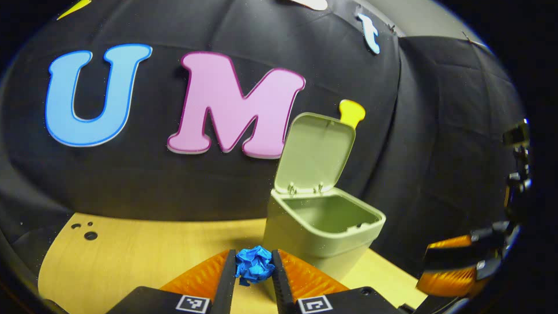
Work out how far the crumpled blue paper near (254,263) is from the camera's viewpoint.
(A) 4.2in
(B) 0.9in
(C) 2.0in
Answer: A
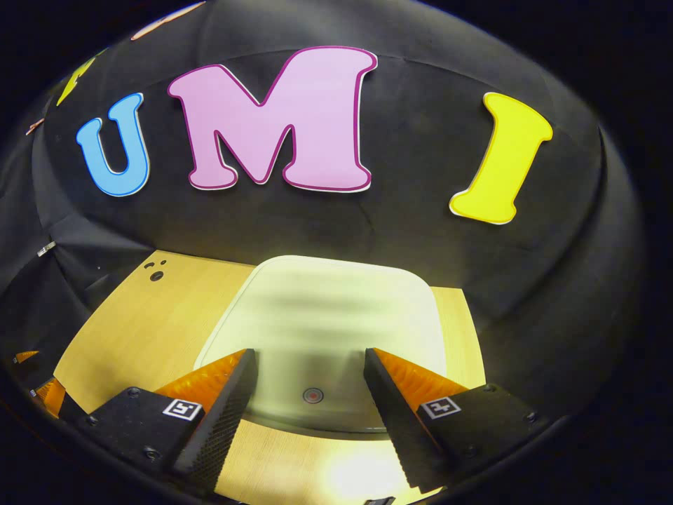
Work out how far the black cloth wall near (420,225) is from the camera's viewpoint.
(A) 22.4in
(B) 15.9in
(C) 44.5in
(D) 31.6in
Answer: B
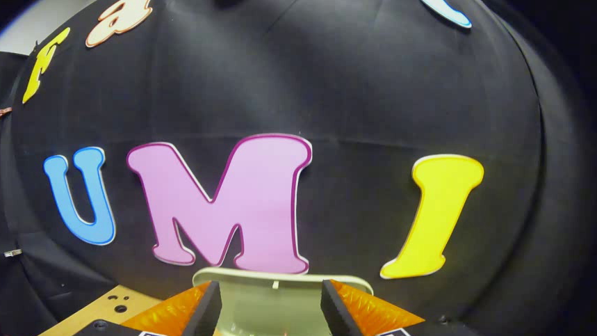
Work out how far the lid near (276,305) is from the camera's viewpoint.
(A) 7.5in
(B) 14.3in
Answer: A
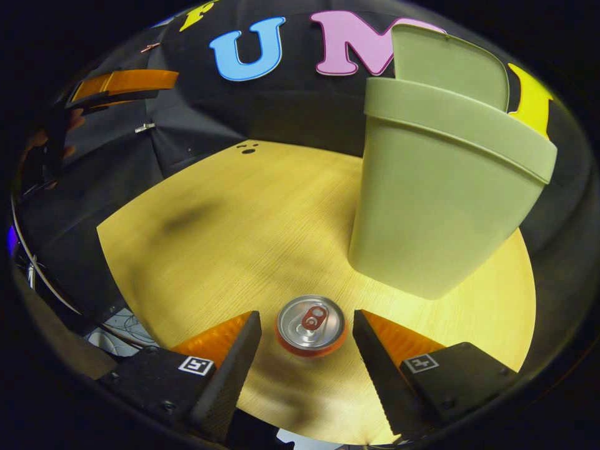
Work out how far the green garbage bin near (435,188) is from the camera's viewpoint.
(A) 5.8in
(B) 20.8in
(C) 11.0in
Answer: A
